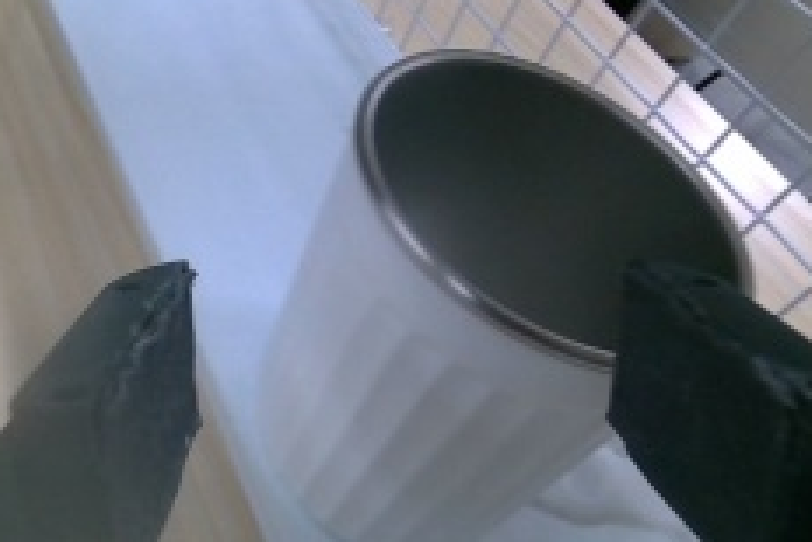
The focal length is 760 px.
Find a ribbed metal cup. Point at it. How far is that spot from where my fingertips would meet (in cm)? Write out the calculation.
Where the fingertips would meet: at (398, 313), depth ≈ 11.2 cm
Ribbed metal cup: at (474, 323), depth ≈ 13.1 cm
Forward = object depth - fingertip depth = 13.1 - 11.2 = 1.9 cm
Right of the fingertips ≈ 1.5 cm
Down from the fingertips ≈ 0.3 cm
Distance = sqrt(forward^2 + right^2 + down^2) = sqrt(1.9^2 + 1.5^2 + 0.3^2) = 2.4 cm
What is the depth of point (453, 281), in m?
0.130
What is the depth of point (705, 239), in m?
0.172
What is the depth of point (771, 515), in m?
0.070
